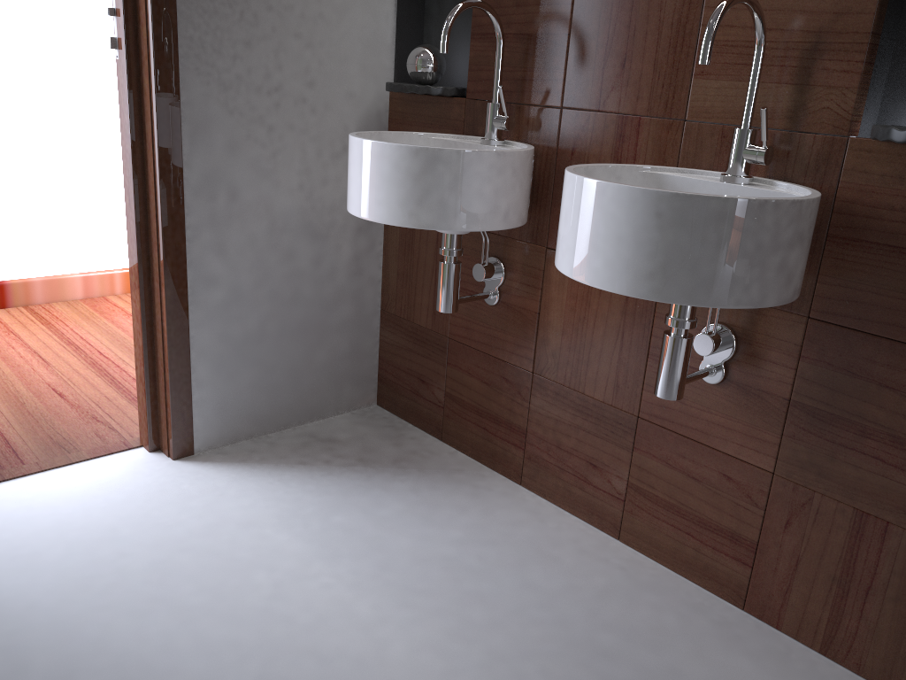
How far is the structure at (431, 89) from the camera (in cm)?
207.7
